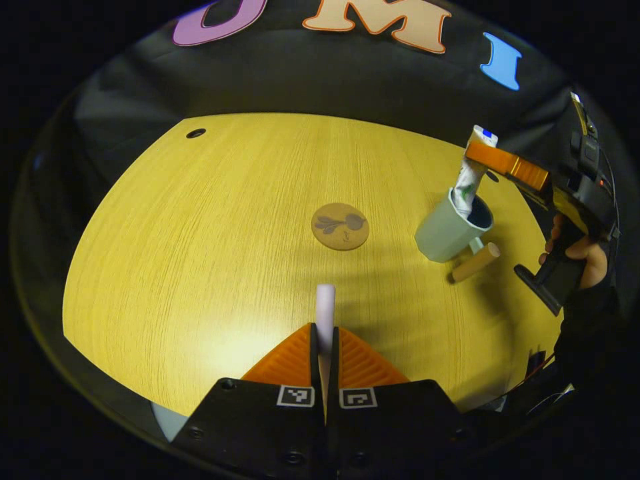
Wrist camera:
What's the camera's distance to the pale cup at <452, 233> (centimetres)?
about 23 centimeters

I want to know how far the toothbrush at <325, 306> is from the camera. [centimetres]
about 14 centimeters

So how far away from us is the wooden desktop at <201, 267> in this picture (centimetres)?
about 25 centimeters

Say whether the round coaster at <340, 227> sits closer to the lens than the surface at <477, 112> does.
yes

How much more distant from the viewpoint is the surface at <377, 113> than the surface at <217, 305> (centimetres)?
about 28 centimeters

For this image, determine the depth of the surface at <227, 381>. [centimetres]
about 7 centimeters

